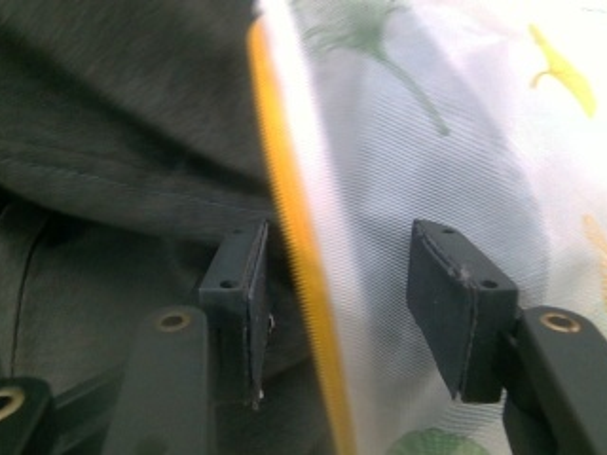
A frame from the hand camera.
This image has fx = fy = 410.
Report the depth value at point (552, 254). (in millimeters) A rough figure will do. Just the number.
133

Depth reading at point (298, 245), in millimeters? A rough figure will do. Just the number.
113

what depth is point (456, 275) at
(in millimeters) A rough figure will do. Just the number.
82

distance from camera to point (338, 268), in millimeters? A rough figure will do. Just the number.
113

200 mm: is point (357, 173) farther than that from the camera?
No.

